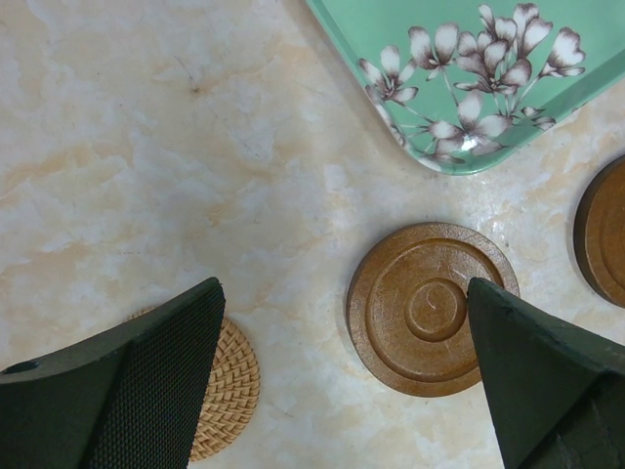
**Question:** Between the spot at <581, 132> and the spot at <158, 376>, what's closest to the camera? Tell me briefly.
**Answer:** The spot at <158, 376> is nearer the lens.

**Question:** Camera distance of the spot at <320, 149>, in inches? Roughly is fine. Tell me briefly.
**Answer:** Close to 10 in.

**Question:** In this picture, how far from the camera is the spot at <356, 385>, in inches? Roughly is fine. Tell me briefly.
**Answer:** That's 11 in.

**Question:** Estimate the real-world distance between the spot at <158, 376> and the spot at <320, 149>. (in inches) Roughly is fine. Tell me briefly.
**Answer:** Close to 7 in.

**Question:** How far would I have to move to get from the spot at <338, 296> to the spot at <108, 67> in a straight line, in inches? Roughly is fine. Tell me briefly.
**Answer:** Just about 7 in.

